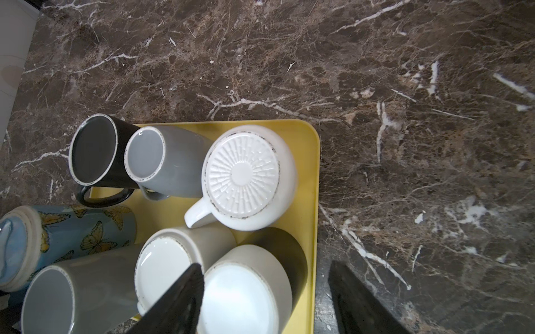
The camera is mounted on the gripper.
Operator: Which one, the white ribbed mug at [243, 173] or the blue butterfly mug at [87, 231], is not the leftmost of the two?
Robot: the white ribbed mug
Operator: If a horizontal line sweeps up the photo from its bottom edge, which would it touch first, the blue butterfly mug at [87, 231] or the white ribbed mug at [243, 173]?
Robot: the blue butterfly mug
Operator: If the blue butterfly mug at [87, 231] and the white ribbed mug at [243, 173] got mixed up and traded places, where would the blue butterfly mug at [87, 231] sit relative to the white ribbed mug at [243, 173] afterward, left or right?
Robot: right
